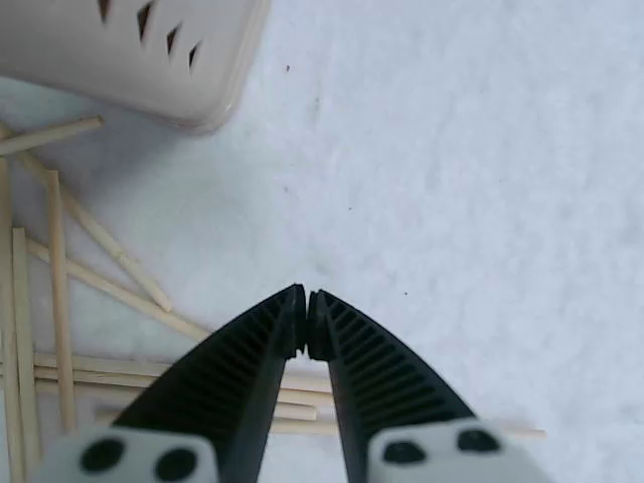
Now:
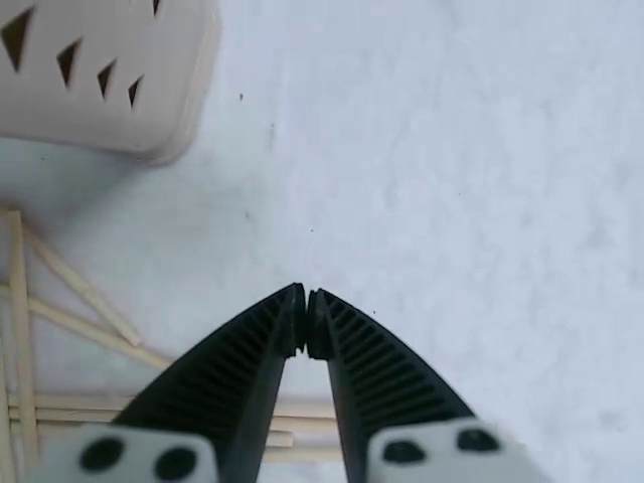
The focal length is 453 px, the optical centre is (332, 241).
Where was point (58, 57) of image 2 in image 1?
[138, 15]
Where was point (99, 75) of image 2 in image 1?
[168, 37]
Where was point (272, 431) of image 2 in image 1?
[295, 403]
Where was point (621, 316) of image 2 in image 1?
out of view
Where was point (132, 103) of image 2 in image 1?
[190, 66]
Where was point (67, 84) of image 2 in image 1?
[142, 40]
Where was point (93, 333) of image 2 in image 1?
[124, 296]
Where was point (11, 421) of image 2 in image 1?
[37, 380]
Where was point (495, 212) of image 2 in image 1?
[534, 202]
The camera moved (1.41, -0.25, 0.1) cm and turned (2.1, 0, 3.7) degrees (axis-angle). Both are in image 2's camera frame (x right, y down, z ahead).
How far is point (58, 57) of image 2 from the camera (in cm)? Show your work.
Same point in image 1: (138, 15)
Lens distortion: small
With the camera's turn undone = (138, 15) rotated by (-2.1, 0, -3.7) degrees = (128, 48)
Parallax in x = 128 − 58 = 70 px
Pixels from centre = 128 − 332 = -204 px
Depth = (focal length × move right − pixels from centre × move ahead) ÷ parallax = (453 × 1.41 − (-204) × 0.1) ÷ 70 = (638.73 − (-20.4)) ÷ 70 = 659.13 ÷ 70 = 9.4 cm
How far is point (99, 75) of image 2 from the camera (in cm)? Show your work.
Same point in image 1: (168, 37)
Lens distortion: small
With the camera's turn undone = (168, 37) rotated by (-2.1, 0, -3.7) degrees = (158, 67)
Parallax in x = 158 − 99 = 59 px
Pixels from centre = 158 − 332 = -174 px
Depth = (focal length × move right − pixels from centre × move ahead) ÷ parallax = (453 × 1.41 − (-174) × 0.1) ÷ 59 = (638.73 − (-17.4)) ÷ 59 = 656.13 ÷ 59 = 11.1 cm
